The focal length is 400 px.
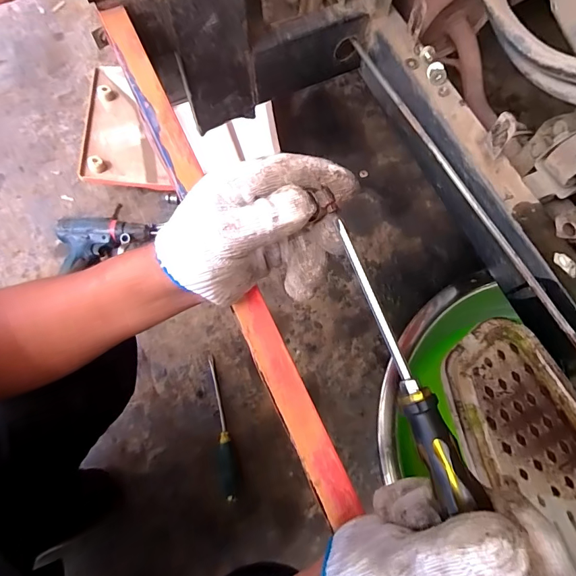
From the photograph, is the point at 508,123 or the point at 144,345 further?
the point at 144,345

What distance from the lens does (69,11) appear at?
1.088 metres

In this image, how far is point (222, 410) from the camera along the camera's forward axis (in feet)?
2.425

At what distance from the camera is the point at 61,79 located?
3.251ft

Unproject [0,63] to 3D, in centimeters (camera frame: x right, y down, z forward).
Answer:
(-72.5, -56.5, 100.9)

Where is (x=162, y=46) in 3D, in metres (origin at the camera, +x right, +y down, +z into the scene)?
(-0.159, -0.305, 0.505)

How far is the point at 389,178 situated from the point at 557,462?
2.124ft

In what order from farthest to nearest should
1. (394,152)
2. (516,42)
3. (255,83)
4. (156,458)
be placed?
(394,152), (156,458), (255,83), (516,42)

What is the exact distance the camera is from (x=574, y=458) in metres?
0.415

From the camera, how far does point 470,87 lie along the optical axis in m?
0.649

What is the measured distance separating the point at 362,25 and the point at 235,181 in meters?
0.481

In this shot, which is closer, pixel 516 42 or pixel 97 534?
pixel 516 42

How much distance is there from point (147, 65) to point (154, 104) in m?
0.051

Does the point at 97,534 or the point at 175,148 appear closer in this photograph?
the point at 175,148

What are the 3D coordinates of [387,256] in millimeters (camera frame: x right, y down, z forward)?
(206, -65, 827)

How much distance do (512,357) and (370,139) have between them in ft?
2.095

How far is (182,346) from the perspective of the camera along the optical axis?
0.777 m

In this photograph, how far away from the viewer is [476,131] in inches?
21.67

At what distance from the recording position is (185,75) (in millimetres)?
562

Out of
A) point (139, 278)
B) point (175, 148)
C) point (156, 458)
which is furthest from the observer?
point (156, 458)

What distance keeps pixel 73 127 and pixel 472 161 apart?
882mm

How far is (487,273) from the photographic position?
63.7cm

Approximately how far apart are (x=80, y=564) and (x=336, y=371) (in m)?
0.521
